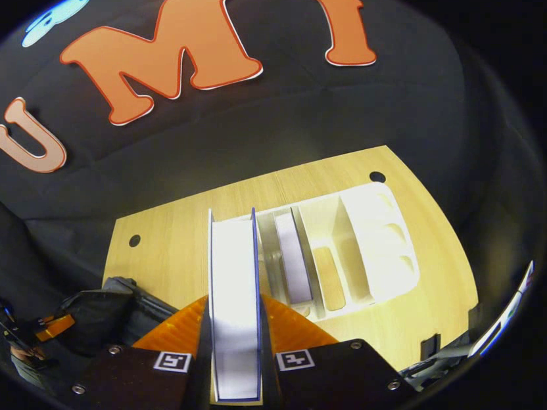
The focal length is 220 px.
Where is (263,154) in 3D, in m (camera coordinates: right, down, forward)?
(-0.023, -0.164, 0.595)

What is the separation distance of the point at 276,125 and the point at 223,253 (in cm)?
45.5

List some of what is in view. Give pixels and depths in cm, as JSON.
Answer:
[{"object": "white plastic divided bookshelf", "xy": [385, 246], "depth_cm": 32.8}]

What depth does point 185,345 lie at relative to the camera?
2.78 inches

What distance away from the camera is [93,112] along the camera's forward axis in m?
0.30

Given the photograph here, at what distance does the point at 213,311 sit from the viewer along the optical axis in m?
0.11

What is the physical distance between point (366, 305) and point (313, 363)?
1.359ft

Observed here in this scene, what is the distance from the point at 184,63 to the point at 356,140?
21.19 inches

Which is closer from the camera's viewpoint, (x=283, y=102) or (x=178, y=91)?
(x=178, y=91)

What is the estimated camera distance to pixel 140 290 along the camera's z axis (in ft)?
1.55

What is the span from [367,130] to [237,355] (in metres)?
0.68

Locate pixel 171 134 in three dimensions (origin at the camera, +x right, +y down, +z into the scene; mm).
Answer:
(-239, -200, 444)

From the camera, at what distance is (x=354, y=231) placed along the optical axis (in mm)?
357

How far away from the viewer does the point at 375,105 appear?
1.591ft

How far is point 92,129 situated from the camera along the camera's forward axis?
334 millimetres

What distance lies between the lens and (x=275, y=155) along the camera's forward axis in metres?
0.61

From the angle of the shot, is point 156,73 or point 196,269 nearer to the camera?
point 156,73

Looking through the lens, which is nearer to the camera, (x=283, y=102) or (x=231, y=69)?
(x=231, y=69)
